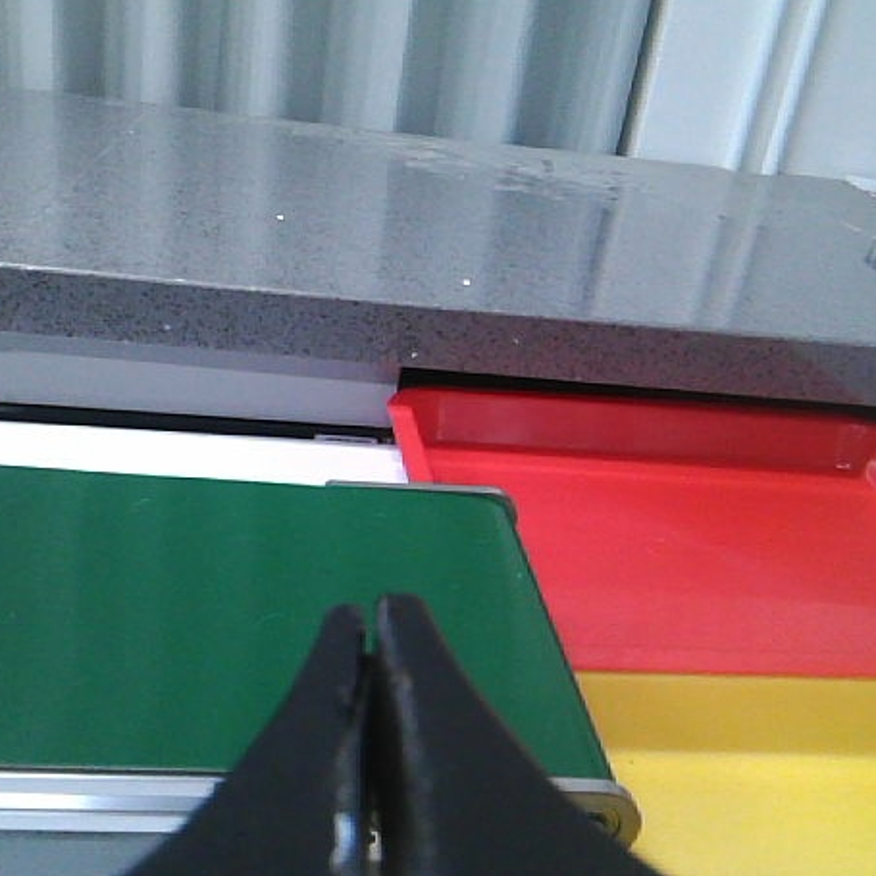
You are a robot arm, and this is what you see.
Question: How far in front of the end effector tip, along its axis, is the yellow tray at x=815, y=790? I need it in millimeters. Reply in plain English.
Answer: Only counting the approach direction, the yellow tray at x=815, y=790 is forward of the fingertip plane by 188 millimeters.

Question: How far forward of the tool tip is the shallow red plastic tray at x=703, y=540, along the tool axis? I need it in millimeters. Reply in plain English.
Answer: The forward distance from the fingertips along the approach axis to the shallow red plastic tray at x=703, y=540 is 357 millimeters.

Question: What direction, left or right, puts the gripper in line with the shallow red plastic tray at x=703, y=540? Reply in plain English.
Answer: To reach the shallow red plastic tray at x=703, y=540, the hand has to go right.

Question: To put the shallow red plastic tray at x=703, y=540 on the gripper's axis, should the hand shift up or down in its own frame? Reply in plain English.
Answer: For pointing at the shallow red plastic tray at x=703, y=540, the required vertical shift in the tool frame is down.

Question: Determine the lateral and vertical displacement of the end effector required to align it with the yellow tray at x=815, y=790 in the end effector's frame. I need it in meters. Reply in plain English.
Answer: To center the yellow tray at x=815, y=790 on the tool axis, the gripper moves 0.16 meters right and 0.18 meters down.

